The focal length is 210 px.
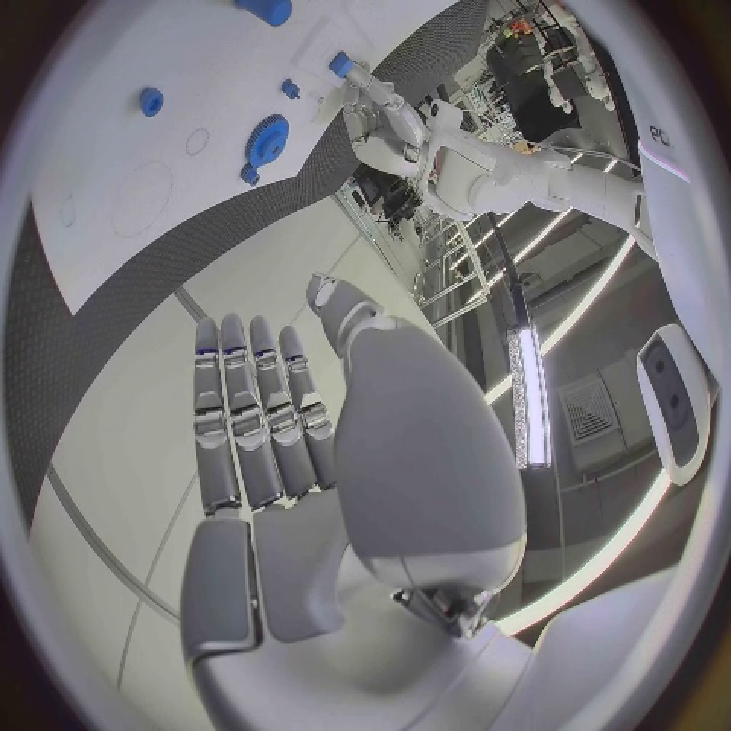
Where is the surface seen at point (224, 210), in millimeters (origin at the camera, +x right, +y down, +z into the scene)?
(-217, -199, 256)

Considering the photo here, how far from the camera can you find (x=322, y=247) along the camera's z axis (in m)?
1.208

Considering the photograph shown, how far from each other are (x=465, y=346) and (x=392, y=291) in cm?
180.2

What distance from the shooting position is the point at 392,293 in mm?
1340

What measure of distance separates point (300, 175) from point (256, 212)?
11.9 centimetres

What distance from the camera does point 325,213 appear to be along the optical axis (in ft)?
3.854

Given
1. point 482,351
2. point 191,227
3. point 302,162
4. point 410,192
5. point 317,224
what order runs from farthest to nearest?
point 482,351 → point 410,192 → point 317,224 → point 302,162 → point 191,227

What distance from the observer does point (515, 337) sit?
58.9 cm

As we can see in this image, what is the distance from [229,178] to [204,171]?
0.054m

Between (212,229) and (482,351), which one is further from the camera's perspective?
(482,351)

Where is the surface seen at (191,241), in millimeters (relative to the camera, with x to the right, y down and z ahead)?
(-257, -152, 232)

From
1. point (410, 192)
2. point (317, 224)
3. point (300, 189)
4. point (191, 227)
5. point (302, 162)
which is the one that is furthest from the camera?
point (410, 192)

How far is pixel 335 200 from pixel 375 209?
772 millimetres

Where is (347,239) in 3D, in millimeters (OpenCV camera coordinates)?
(-78, -684, 1308)

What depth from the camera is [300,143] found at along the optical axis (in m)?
0.266

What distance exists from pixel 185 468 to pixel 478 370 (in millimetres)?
3084

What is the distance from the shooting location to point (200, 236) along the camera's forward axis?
24.6cm

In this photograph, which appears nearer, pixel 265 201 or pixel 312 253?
pixel 265 201

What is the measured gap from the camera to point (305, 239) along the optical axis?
1129mm

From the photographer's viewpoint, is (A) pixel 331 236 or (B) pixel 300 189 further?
(A) pixel 331 236

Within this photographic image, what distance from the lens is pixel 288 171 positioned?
0.316 metres

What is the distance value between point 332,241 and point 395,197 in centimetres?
81.3

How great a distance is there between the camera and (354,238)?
4.366 feet
